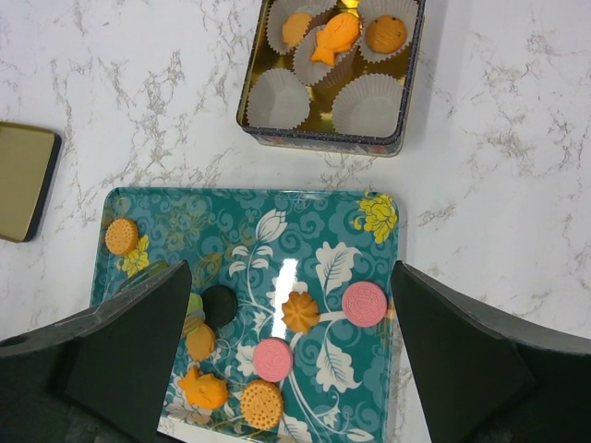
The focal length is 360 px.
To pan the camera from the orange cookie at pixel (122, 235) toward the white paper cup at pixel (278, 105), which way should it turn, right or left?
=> right
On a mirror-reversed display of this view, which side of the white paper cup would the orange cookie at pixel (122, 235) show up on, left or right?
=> right
